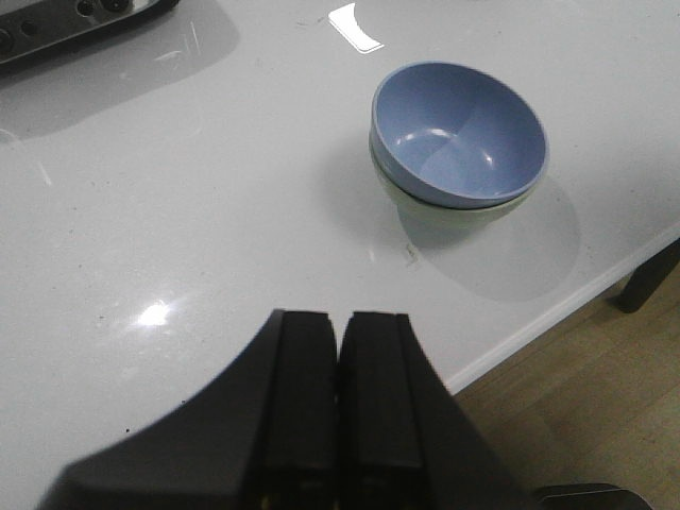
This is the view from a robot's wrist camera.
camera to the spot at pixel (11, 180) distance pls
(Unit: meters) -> 0.461 m, roughly.
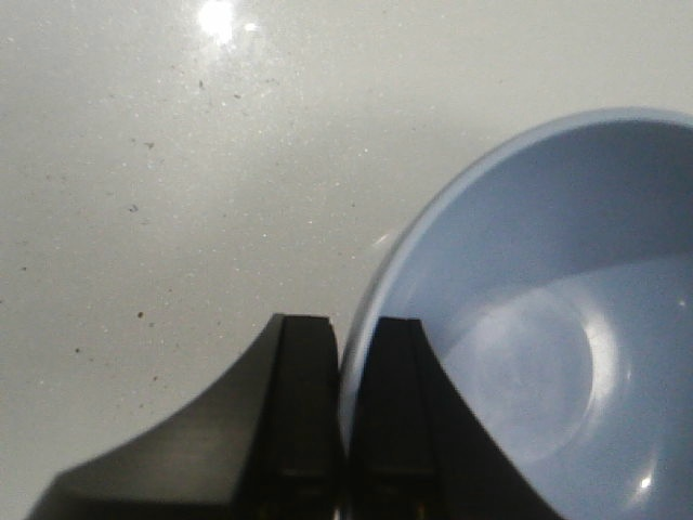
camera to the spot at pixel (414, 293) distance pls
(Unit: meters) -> 0.144 m, roughly.
